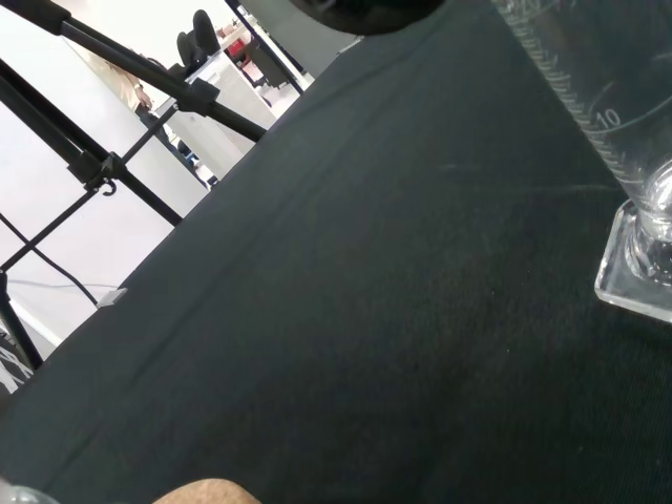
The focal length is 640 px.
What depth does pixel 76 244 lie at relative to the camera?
216.5 centimetres

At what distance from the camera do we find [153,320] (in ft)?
1.45

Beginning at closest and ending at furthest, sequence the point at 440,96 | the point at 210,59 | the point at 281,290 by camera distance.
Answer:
the point at 281,290 → the point at 440,96 → the point at 210,59

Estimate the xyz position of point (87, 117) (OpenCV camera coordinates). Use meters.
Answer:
(-0.869, -0.471, 2.239)

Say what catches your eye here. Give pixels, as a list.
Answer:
- clear graduated cylinder (609, 116)

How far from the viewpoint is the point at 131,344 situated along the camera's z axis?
0.43 metres

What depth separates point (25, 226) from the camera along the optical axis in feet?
6.74

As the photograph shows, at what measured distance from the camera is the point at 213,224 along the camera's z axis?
548mm

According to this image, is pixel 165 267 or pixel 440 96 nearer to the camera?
pixel 440 96

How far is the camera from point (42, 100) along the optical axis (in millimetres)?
780

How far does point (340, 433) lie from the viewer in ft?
0.66

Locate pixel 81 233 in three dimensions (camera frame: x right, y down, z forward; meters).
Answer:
(-0.866, -0.065, 2.174)

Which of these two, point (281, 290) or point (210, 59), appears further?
point (210, 59)

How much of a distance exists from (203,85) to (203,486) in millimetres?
637

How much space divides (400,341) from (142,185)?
2.862 feet

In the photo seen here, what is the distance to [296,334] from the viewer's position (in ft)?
0.90

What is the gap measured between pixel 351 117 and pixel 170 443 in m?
0.31

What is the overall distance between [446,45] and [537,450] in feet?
1.28
